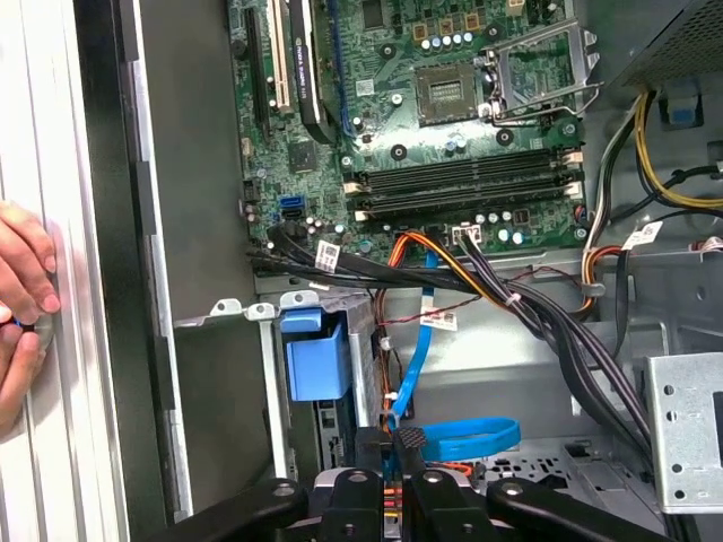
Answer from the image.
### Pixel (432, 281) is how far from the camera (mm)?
270

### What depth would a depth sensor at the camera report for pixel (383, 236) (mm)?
327

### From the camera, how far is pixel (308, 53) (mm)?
265

